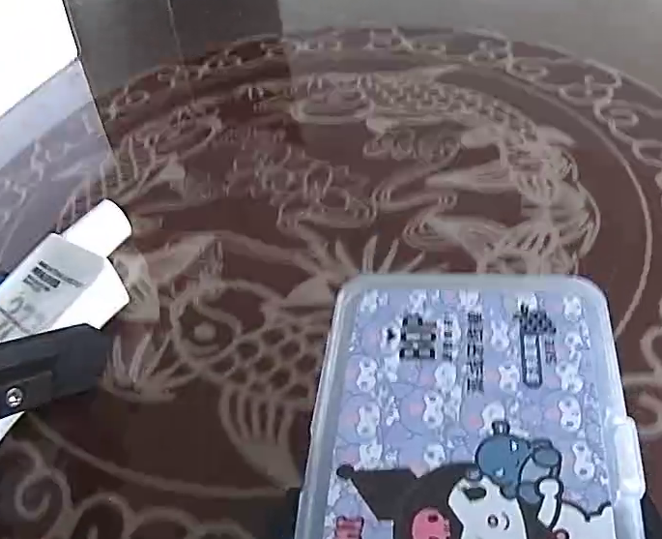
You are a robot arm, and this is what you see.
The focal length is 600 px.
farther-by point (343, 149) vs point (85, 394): 64 millimetres
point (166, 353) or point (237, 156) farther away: point (237, 156)
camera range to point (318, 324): 156 millimetres
